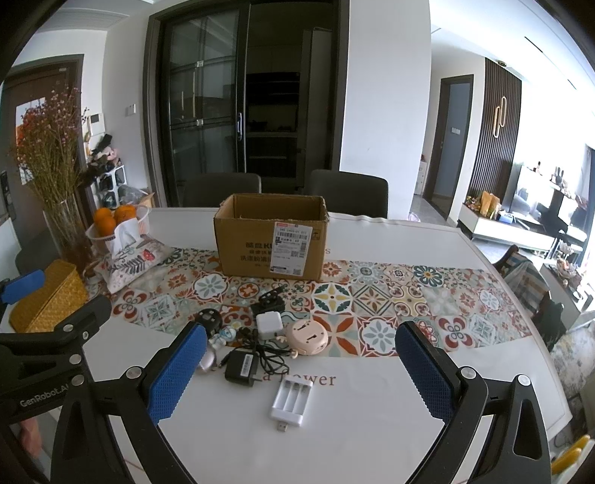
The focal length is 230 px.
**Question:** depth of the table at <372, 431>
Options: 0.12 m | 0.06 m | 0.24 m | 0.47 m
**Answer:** 0.24 m

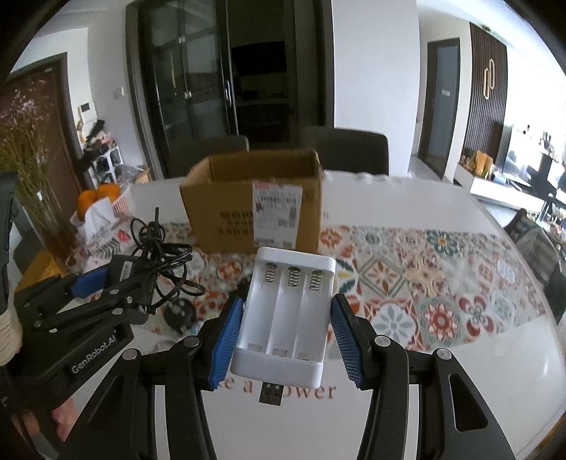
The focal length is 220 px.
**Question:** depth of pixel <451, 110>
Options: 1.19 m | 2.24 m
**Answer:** 2.24 m

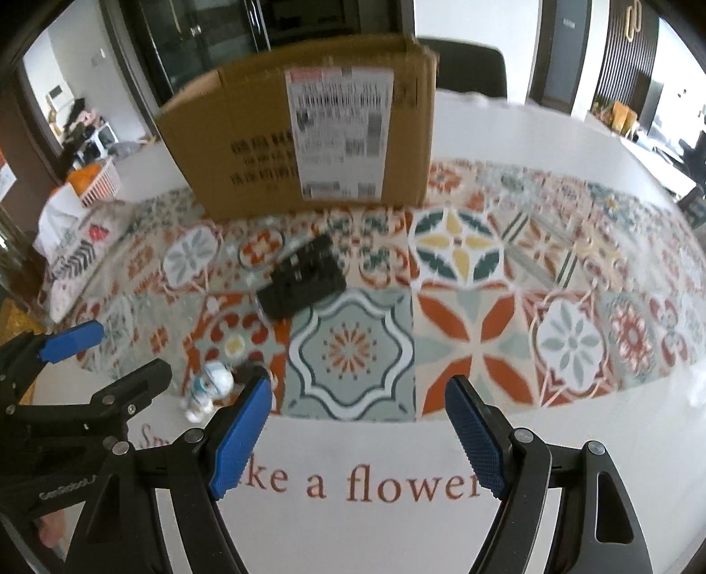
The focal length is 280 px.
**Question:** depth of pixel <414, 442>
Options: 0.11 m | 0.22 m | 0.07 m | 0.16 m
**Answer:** 0.16 m

